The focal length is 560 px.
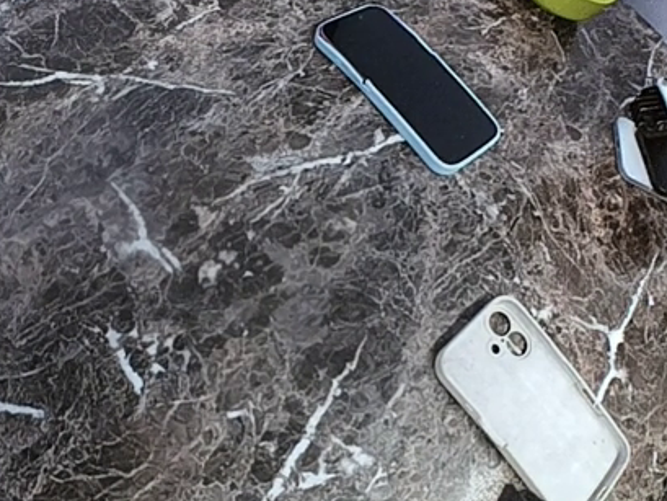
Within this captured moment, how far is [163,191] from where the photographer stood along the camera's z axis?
32.8 cm

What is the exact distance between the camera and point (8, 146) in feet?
1.019

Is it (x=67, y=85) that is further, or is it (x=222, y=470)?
(x=67, y=85)

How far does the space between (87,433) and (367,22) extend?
1.161 ft

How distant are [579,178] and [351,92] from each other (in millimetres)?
199

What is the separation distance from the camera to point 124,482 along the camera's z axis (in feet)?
0.844

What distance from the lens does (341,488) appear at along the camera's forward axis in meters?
0.286

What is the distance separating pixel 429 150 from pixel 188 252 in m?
0.178

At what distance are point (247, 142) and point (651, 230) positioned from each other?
343 millimetres

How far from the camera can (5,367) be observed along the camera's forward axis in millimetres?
261

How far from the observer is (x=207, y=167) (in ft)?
1.124

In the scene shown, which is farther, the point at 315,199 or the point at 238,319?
the point at 315,199

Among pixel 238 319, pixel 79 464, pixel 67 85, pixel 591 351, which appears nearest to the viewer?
pixel 79 464

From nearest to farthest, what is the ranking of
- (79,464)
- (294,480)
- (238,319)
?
(79,464) → (294,480) → (238,319)

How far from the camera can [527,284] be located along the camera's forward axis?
37.2 centimetres

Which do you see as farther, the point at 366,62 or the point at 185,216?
the point at 366,62

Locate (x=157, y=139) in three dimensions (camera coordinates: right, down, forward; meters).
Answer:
(-0.112, -0.071, 0.341)

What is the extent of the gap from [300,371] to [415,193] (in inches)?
5.72

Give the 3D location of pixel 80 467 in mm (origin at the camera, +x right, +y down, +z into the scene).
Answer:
(-127, 114, 254)

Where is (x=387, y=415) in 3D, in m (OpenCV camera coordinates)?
(0.032, 0.093, 0.310)

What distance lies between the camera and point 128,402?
27.4 centimetres

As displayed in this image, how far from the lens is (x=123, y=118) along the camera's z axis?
34.1cm

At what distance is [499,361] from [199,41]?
0.303m
